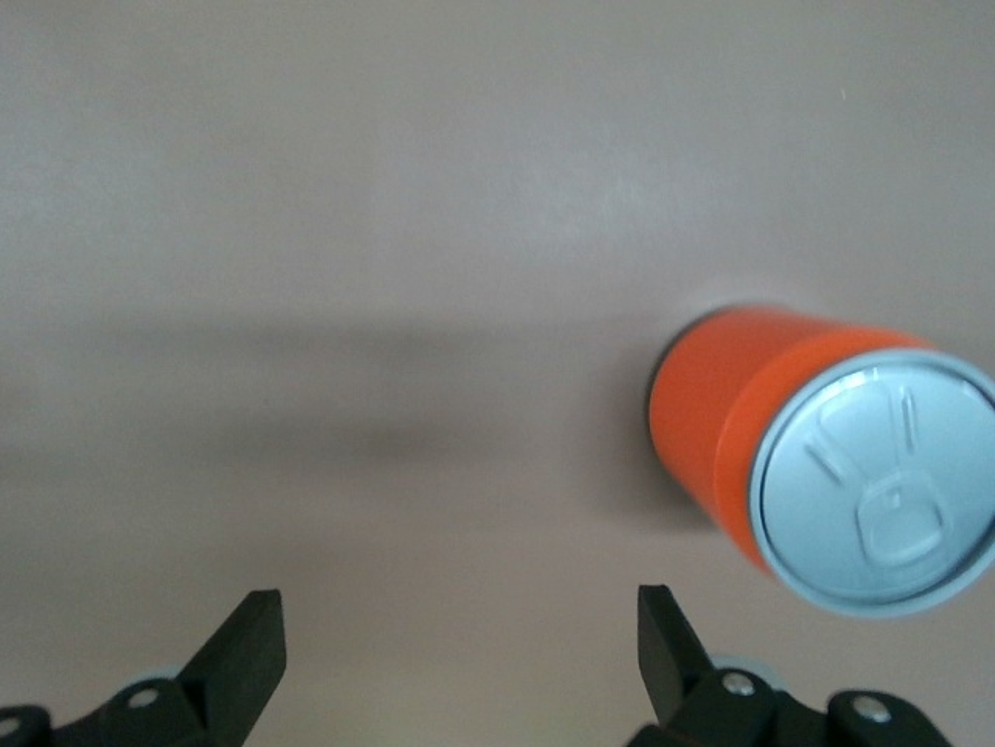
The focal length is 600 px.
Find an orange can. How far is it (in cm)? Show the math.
Location: (834, 442)
Edge pixels: (799, 592), (851, 323)
Size in the image = √((851 - 799)² + (592 - 323)²) = 274 px
Real size ≈ 17.1 cm
Distance = focal length × real size / size in the image = 600 × 17.1 / 274 = 37.4 cm
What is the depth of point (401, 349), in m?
0.540
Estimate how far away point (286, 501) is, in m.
0.569
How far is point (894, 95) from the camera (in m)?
0.499
